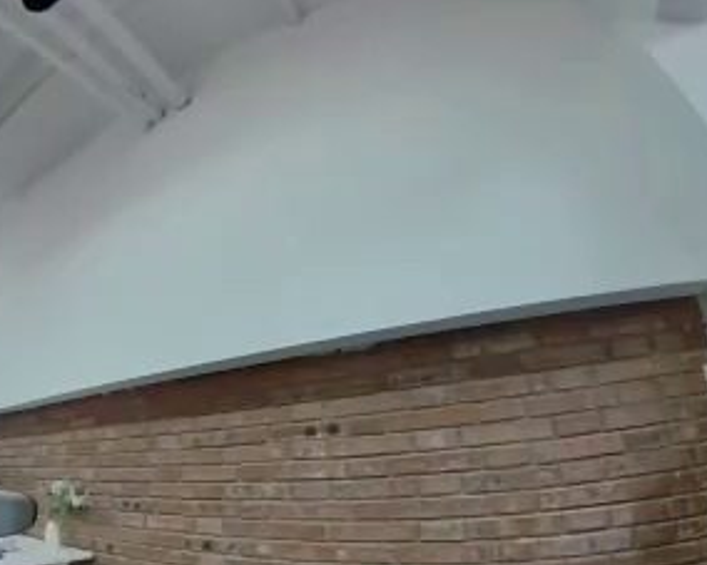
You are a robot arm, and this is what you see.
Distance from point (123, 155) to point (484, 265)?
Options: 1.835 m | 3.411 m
1.835 m

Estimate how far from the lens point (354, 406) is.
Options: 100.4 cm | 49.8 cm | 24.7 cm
100.4 cm

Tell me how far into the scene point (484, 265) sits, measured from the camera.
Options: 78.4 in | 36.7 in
36.7 in

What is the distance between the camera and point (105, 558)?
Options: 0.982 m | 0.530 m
0.982 m

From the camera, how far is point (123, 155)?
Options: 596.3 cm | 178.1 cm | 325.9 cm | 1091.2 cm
178.1 cm

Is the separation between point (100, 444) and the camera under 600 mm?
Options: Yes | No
No

